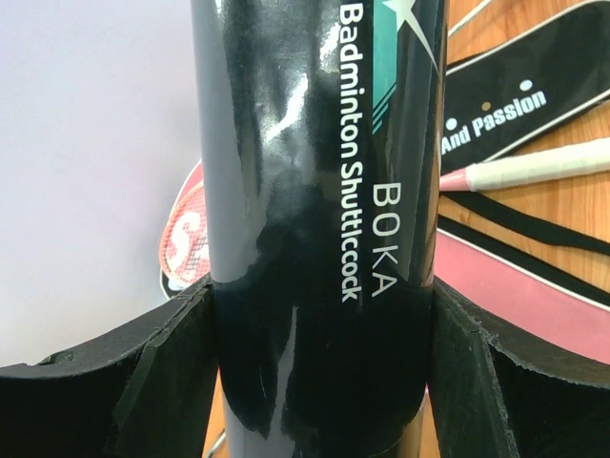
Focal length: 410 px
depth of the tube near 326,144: 3.5 inches
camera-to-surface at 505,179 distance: 13.9 inches
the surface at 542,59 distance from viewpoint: 14.7 inches
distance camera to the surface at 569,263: 12.3 inches
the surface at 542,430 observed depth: 2.5 inches
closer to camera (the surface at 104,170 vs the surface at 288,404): The surface at 288,404
